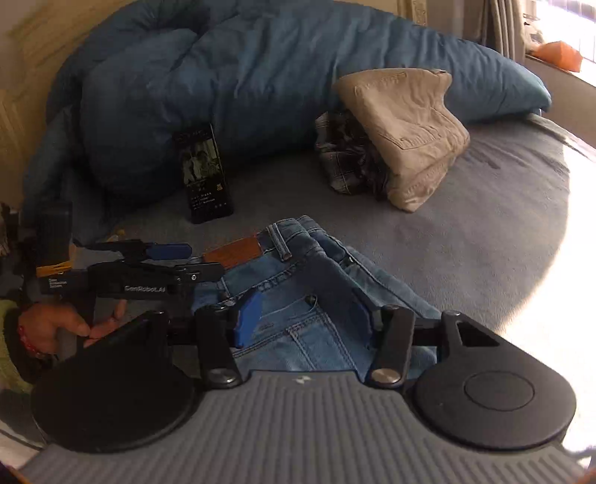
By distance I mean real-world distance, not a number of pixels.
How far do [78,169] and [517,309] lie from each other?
0.785 meters

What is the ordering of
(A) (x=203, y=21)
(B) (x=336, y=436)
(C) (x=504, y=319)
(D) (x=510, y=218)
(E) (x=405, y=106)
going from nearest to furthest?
(B) (x=336, y=436) < (C) (x=504, y=319) < (D) (x=510, y=218) < (E) (x=405, y=106) < (A) (x=203, y=21)

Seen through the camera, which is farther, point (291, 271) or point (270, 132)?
point (270, 132)

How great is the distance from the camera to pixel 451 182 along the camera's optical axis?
37.4 centimetres

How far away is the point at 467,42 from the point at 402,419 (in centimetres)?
75.1

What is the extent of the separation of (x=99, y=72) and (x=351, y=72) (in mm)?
481

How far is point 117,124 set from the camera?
0.365m

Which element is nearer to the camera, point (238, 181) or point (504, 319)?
point (504, 319)

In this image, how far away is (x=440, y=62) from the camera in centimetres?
43.7

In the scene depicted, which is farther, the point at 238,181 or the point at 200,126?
the point at 238,181

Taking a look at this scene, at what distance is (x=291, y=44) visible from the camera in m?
0.403

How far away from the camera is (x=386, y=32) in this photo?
455 millimetres

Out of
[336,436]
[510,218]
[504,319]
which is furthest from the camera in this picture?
[510,218]

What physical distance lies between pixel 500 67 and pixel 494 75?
4.4cm

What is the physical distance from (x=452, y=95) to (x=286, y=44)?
12.96 inches

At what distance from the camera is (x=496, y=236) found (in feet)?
0.948

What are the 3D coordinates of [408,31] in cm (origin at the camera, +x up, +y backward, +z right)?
(46.0, -46.9, 23.3)

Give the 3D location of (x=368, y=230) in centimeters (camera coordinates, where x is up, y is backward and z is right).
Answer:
(0.6, -33.9, 8.0)

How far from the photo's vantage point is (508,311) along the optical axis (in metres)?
0.219

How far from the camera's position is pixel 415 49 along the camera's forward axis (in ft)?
1.465

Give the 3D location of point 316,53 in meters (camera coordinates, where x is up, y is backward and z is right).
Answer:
(0.314, -0.407, 0.020)

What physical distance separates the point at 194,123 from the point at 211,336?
0.404 m

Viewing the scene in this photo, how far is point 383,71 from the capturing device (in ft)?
1.154
